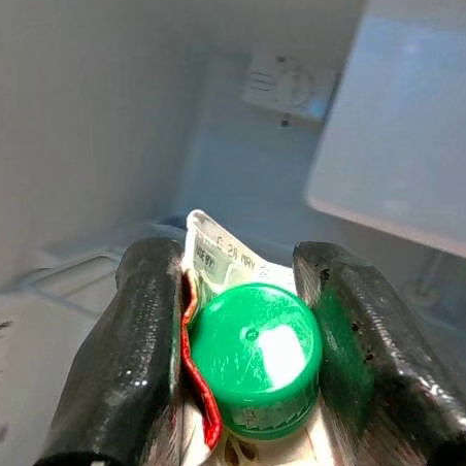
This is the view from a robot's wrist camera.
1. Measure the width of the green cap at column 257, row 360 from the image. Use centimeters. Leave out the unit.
2.3
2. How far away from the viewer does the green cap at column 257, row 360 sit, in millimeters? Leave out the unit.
76
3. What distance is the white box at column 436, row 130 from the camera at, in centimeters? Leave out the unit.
17.2
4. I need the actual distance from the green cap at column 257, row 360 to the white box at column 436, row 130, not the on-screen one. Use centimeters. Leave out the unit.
14.4
